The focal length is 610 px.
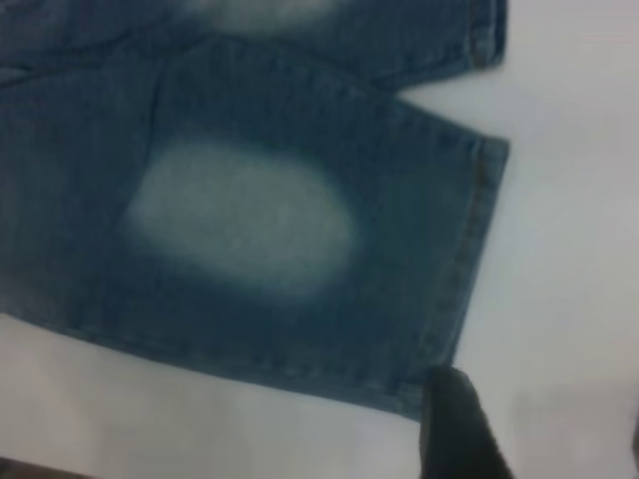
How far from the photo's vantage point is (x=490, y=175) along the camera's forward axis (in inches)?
15.16

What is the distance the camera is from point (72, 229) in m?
0.452

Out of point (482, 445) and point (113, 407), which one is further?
point (113, 407)

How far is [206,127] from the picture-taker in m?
0.439

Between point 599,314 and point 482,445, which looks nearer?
point 482,445

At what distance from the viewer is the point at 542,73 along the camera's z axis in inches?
15.64

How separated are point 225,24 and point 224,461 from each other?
12.43 inches

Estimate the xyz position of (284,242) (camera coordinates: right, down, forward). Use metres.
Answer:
(-0.020, -0.001, 0.407)

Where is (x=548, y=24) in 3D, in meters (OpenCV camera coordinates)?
(0.155, -0.146, 0.404)

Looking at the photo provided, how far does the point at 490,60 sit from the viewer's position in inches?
15.97

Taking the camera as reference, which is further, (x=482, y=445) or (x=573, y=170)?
(x=573, y=170)

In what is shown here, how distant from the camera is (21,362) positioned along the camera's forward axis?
0.447 metres

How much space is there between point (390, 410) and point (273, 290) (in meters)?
0.107

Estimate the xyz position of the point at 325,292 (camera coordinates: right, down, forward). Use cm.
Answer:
(0.8, 3.1, 39.4)

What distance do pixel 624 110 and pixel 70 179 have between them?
0.386 metres

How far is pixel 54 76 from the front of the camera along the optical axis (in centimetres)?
48.4

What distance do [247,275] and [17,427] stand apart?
7.95 inches

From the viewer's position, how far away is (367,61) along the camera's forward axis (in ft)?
1.402

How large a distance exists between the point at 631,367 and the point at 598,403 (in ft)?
0.090

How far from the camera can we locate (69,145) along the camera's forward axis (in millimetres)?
467

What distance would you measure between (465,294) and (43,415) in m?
0.305
